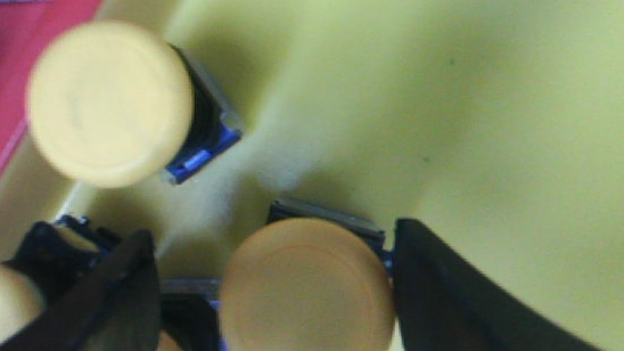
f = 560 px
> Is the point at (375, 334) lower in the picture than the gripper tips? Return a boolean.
True
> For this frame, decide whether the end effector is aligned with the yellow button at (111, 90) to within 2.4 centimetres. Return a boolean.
False
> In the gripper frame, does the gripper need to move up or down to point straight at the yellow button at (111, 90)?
Up
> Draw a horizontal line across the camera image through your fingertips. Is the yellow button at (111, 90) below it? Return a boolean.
False
